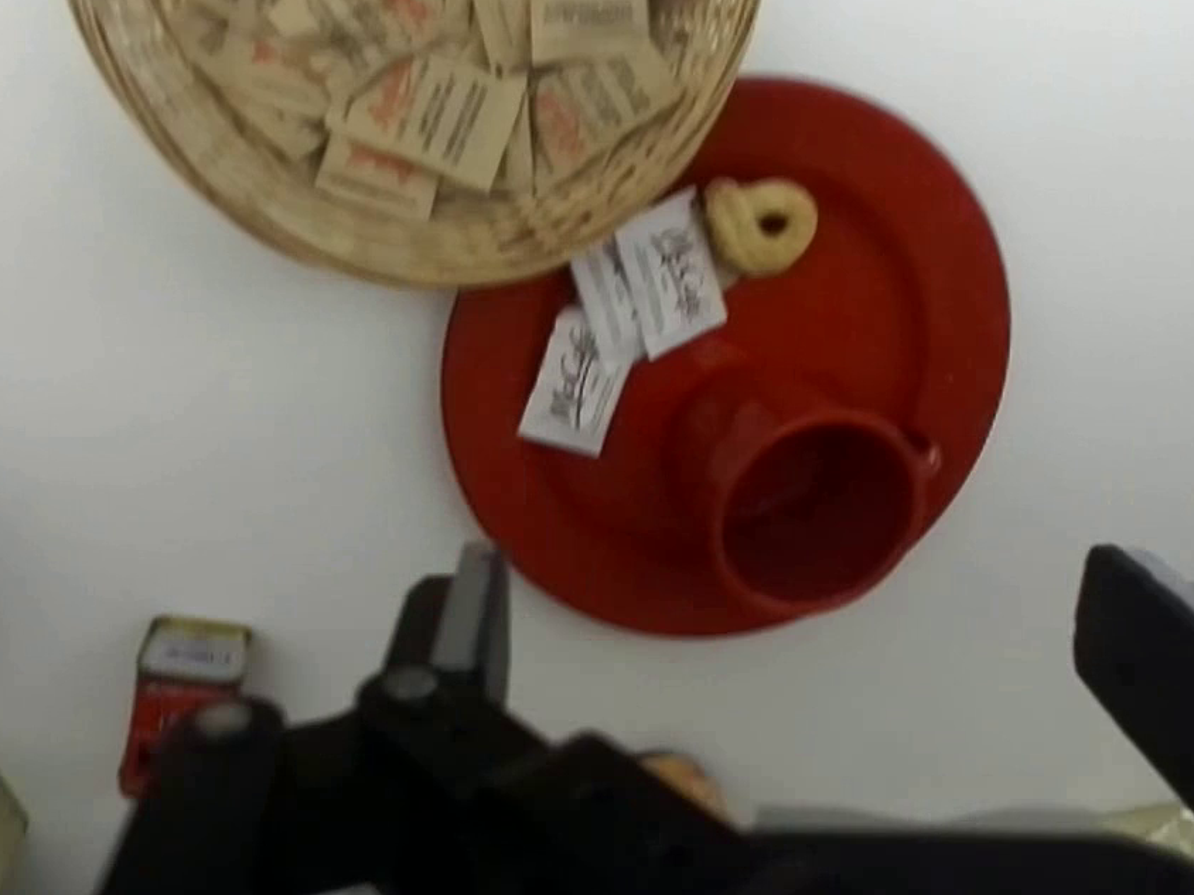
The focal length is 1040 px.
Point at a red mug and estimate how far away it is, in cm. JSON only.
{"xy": [801, 472], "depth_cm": 47.7}
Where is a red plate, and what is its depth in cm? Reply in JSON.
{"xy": [883, 320], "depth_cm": 48.0}
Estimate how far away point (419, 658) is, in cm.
12.4
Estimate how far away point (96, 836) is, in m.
0.50
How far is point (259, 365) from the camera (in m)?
0.44
